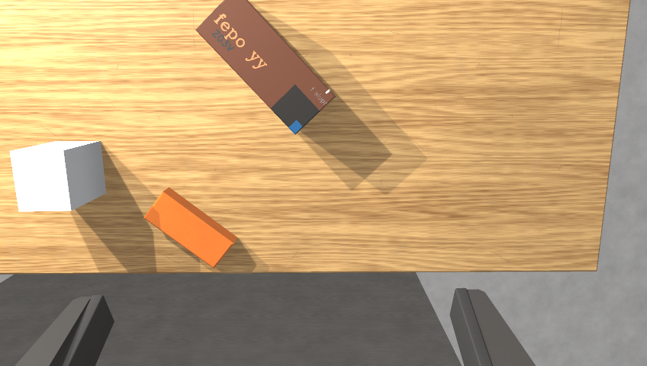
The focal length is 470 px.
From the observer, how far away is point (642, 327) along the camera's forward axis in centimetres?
130.9

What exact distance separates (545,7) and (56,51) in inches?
15.00

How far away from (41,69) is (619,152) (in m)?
1.293

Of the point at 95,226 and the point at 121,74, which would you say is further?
the point at 95,226

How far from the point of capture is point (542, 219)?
0.395m

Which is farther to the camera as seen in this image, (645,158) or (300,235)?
(645,158)

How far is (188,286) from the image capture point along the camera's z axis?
1175 millimetres

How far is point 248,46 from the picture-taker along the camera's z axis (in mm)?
327

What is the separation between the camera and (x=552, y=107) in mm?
375

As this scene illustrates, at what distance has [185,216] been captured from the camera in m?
0.374

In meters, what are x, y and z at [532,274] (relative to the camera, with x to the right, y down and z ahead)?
(0.571, 0.248, 1.275)

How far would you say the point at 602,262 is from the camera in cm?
126.9

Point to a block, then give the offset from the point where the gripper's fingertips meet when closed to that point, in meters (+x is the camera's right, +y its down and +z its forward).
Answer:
(190, 227), offset (-0.098, 0.009, 0.273)

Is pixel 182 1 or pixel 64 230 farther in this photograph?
pixel 64 230

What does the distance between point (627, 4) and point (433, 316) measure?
2.579 feet

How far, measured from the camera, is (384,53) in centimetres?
36.6

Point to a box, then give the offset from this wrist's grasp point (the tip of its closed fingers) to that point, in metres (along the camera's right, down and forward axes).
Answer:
[265, 62], offset (-0.031, -0.111, 0.226)

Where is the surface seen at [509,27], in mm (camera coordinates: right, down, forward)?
(144, -121, 362)
